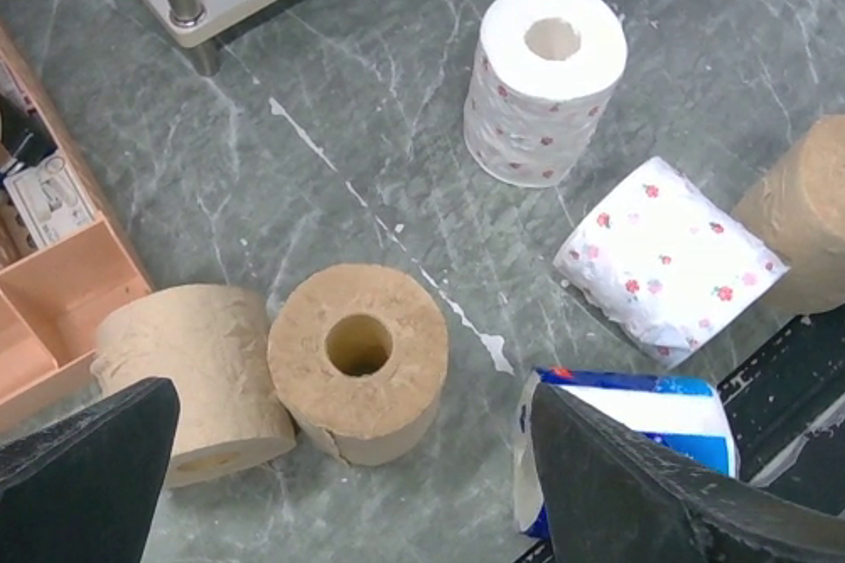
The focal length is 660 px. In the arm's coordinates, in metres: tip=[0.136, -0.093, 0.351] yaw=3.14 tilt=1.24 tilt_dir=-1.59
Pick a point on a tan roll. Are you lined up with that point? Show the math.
Tan roll: at (358, 336)
Where the gripper would land if lowered vertically: (377, 516)
Gap right in the image ≈ -0.013 m
Gap up in the image ≈ 0.106 m
Image right, in the arm's axes = (cos(yaw), sin(yaw)) = (cos(3.14), sin(3.14)) = (-1.000, 0.002)
Image up, in the arm's axes = (-sin(yaw), cos(yaw)) = (-0.002, -1.000)
Move = gap right × image right + gap up × image up = -0.013 × (-1.000, 0.002) + 0.106 × (-0.002, -1.000) = (0.013, -0.106) m
Goal = tip + move = (0.136, -0.093) + (0.013, -0.106) = (0.149, -0.199) m
Length of the move = √(0.013² + (-0.106)²) = 0.107 m
Lined up (within 0.02 m)? 0.107 ≥ 0.02, so no
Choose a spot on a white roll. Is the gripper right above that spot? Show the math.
White roll: at (658, 257)
Where the gripper would land if lowered vertically: (377, 516)
Gap right in the image ≈ 0.184 m
Gap up in the image ≈ 0.156 m
Image right, in the arm's axes = (cos(yaw), sin(yaw)) = (cos(3.14), sin(3.14)) = (-1.000, 0.002)
Image up, in the arm's axes = (-sin(yaw), cos(yaw)) = (-0.002, -1.000)
Move = gap right × image right + gap up × image up = 0.184 × (-1.000, 0.002) + 0.156 × (-0.002, -1.000) = (-0.184, -0.156) m
Goal = tip + move = (0.136, -0.093) + (-0.184, -0.156) = (-0.048, -0.249) m
Length of the move = √((-0.184)² + (-0.156)²) = 0.241 m
Lined up (within 0.02 m)? 0.241 ≥ 0.02, so no
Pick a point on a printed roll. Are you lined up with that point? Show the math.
Printed roll: at (550, 59)
Where the gripper would land if lowered vertically: (377, 516)
Gap right in the image ≈ 0.122 m
Gap up in the image ≈ 0.303 m
Image right, in the arm's axes = (cos(yaw), sin(yaw)) = (cos(3.14), sin(3.14)) = (-1.000, 0.002)
Image up, in the arm's axes = (-sin(yaw), cos(yaw)) = (-0.002, -1.000)
Move = gap right × image right + gap up × image up = 0.122 × (-1.000, 0.002) + 0.303 × (-0.002, -1.000) = (-0.123, -0.303) m
Goal = tip + move = (0.136, -0.093) + (-0.123, -0.303) = (0.013, -0.396) m
Length of the move = √((-0.123)² + (-0.303)²) = 0.327 m
Lined up (within 0.02 m)? 0.327 ≥ 0.02, so no
